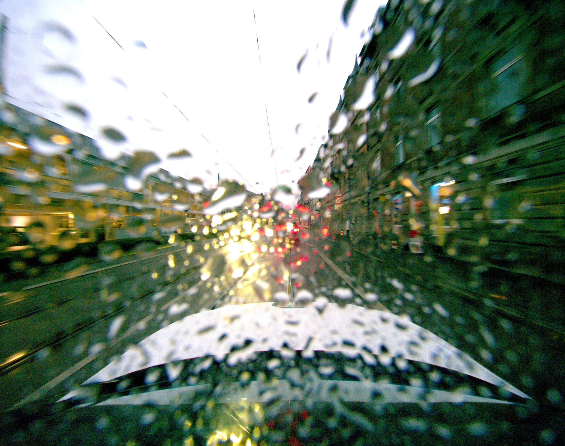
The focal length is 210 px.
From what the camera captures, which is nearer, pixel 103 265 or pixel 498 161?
pixel 498 161

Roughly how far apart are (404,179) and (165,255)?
13273 millimetres

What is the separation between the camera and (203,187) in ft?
108

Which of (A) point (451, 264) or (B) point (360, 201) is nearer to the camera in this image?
(A) point (451, 264)

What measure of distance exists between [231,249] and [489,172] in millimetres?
11903

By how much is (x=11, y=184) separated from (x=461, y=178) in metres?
19.8

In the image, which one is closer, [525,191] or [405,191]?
[525,191]

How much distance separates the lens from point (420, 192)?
34.4ft

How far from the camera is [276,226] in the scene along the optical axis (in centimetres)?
1491

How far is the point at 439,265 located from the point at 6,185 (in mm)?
18576

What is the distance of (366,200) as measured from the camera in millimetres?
17931

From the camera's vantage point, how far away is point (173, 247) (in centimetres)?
1389

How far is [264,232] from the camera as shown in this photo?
14.7m

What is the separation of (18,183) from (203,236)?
11992 millimetres

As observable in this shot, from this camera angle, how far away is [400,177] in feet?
41.8

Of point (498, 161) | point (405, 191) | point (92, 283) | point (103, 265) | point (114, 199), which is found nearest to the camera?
point (92, 283)

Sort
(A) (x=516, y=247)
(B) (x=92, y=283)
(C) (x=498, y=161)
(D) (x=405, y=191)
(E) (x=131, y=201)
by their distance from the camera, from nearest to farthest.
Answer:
(B) (x=92, y=283) < (A) (x=516, y=247) < (C) (x=498, y=161) < (D) (x=405, y=191) < (E) (x=131, y=201)

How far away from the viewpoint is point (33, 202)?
11.8m

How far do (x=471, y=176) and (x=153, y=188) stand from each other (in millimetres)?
25204

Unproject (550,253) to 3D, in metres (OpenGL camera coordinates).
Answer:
(6.42, -0.76, -5.14)

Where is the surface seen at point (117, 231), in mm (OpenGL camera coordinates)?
(-13314, -789, -16666)

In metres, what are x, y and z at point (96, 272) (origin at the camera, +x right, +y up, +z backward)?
(-5.86, -1.54, -6.52)

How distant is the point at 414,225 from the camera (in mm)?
11847
